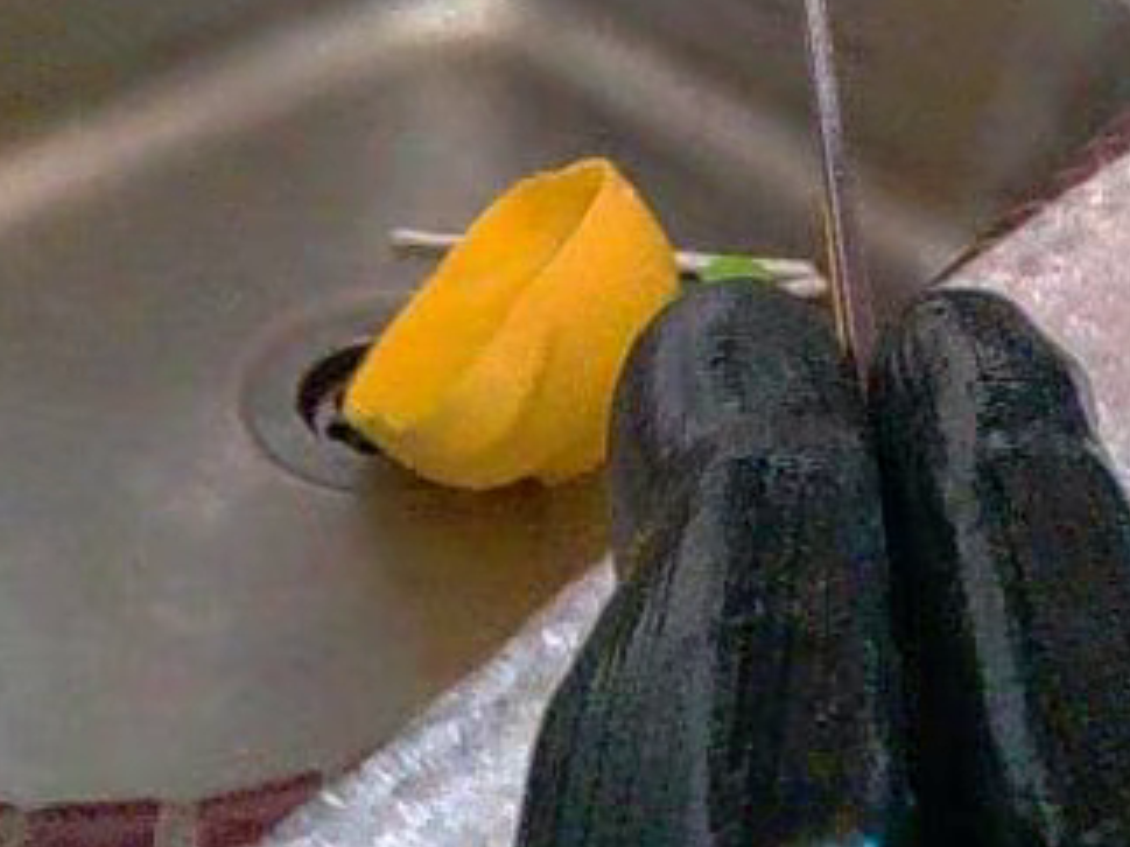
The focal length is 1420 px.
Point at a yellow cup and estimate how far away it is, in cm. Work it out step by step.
Location: (484, 390)
Opposite edges: (428, 474), (648, 210)
Size in pixels = sqrt((648 - 428)^2 + (474 - 210)^2) = 344 px
Actual size: about 10.0 cm
Distance from the camera = focal length * actual size / size in pixels = 1420 * 10.0 / 344 = 41.3 cm
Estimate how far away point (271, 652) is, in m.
0.376
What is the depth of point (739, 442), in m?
0.078
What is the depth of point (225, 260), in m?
0.472
